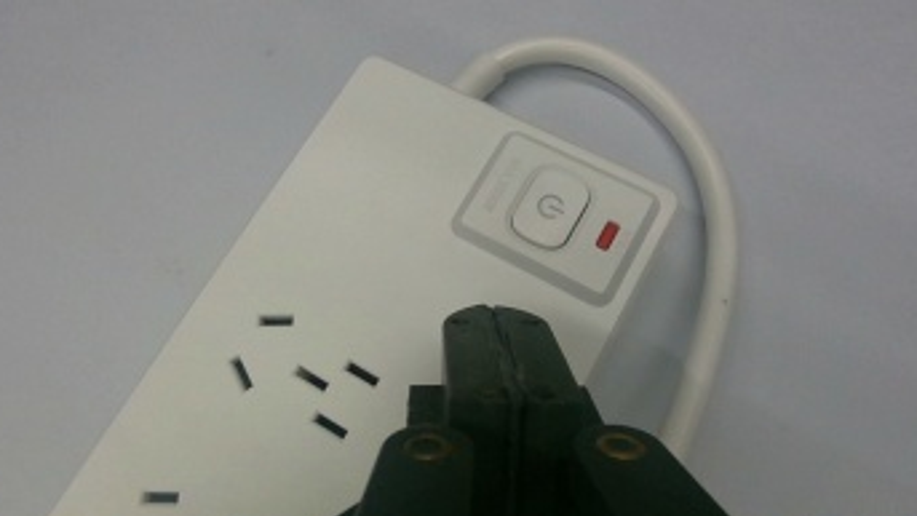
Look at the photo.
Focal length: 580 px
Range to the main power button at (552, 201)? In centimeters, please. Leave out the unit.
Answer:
12.9
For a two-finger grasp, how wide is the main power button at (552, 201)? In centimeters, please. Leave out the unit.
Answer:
1.4
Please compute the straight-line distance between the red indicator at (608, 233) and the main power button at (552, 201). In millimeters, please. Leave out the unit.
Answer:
14
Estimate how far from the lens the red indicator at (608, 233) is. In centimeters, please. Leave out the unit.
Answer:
12.7
